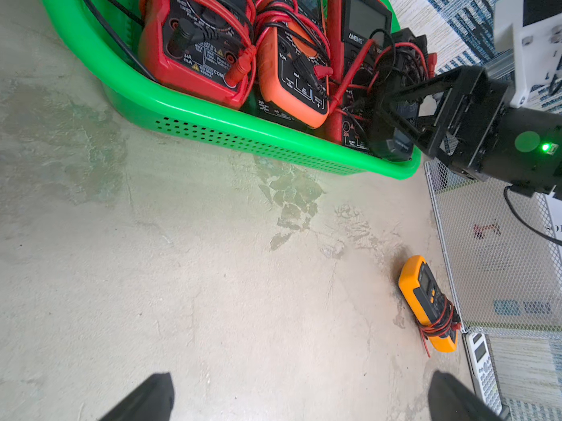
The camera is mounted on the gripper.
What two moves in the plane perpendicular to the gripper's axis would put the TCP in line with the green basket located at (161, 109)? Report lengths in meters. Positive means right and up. -0.083, 0.078
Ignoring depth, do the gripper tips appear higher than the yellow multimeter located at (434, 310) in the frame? no
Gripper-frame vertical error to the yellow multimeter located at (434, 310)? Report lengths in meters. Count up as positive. -0.190
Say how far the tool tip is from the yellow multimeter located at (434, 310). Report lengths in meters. 0.371
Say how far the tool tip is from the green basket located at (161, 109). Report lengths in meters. 0.159
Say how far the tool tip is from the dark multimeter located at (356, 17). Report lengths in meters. 0.343
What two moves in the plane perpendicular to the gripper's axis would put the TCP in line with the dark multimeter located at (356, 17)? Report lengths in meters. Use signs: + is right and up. 0.060, 0.153
